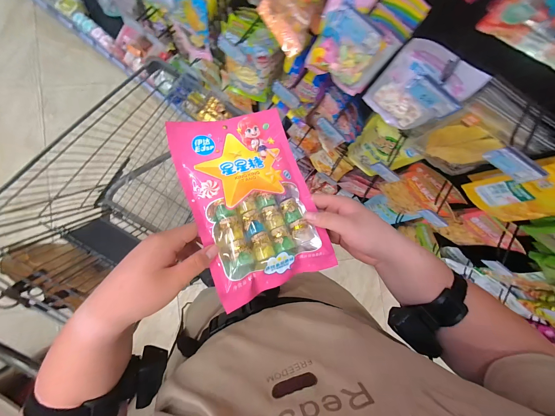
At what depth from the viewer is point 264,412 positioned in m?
0.223

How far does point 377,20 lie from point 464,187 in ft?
1.590

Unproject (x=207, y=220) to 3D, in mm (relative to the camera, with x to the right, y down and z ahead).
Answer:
(-90, 16, 321)

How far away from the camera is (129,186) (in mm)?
1002

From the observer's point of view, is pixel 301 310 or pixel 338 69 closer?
pixel 301 310

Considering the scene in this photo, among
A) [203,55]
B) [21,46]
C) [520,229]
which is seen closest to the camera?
[520,229]

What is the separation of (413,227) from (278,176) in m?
1.041

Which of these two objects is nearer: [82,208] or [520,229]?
[520,229]

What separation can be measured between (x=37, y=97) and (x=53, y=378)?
5.633 feet

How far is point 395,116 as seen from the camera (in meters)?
0.611

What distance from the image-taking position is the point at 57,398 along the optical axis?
235 millimetres

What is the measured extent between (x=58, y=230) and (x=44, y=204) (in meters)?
0.088

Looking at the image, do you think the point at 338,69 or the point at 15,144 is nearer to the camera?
the point at 338,69

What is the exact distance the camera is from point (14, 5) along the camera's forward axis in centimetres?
129.2

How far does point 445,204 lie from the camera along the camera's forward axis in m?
0.762

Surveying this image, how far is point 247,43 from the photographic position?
2.355ft

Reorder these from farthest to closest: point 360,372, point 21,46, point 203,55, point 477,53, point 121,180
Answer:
1. point 21,46
2. point 121,180
3. point 203,55
4. point 477,53
5. point 360,372

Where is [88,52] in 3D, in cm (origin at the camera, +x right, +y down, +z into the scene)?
(-105.5, -86.6, 138.7)

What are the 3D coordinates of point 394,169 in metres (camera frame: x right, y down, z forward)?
(0.398, -0.131, 0.844)

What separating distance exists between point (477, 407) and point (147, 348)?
1.095 ft

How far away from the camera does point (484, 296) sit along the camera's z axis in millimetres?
325

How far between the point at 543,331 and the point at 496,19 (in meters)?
1.345

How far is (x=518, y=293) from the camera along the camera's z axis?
1.088 metres
